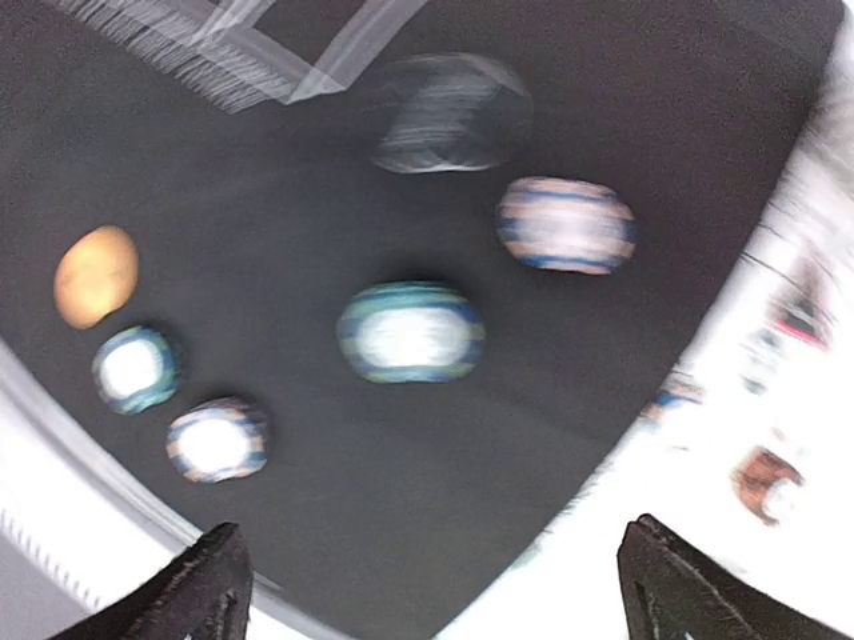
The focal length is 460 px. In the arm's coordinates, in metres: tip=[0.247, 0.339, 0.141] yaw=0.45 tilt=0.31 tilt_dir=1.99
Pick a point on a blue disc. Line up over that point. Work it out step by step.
Blue disc: at (404, 332)
Where the gripper would land: (429, 387)
Gap right in the picture ≈ -0.010 m
Gap up in the picture ≈ 0.033 m
Picture right, in the arm's axes = (cos(yaw), sin(yaw)) = (cos(0.45), sin(0.45)) = (0.900, 0.435)
Picture up, in the arm's axes = (-sin(yaw), cos(yaw)) = (-0.435, 0.900)
Move = gap right × picture right + gap up × picture up = -0.010 × (0.900, 0.435) + 0.033 × (-0.435, 0.900) = (-0.023, 0.025) m
Goal = tip + move = (0.247, 0.339) + (-0.023, 0.025) = (0.224, 0.364) m
Distance to move = √((-0.023)² + 0.025²) = 0.034 m
Already lined up (within 0.02 m)? 0.034 ≥ 0.02, so no
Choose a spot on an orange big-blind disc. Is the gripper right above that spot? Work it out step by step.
Orange big-blind disc: at (99, 270)
Where the gripper would land: (429, 387)
Gap right in the picture ≈ -0.188 m
Gap up in the picture ≈ 0.068 m
Picture right, in the arm's axes = (cos(yaw), sin(yaw)) = (cos(0.45), sin(0.45)) = (0.900, 0.435)
Picture up, in the arm's axes = (-sin(yaw), cos(yaw)) = (-0.435, 0.900)
Move = gap right × picture right + gap up × picture up = -0.188 × (0.900, 0.435) + 0.068 × (-0.435, 0.900) = (-0.199, -0.021) m
Goal = tip + move = (0.247, 0.339) + (-0.199, -0.021) = (0.048, 0.318) m
Distance to move = √((-0.199)² + (-0.021)²) = 0.200 m
Lined up (within 0.02 m)? 0.200 ≥ 0.02, so no
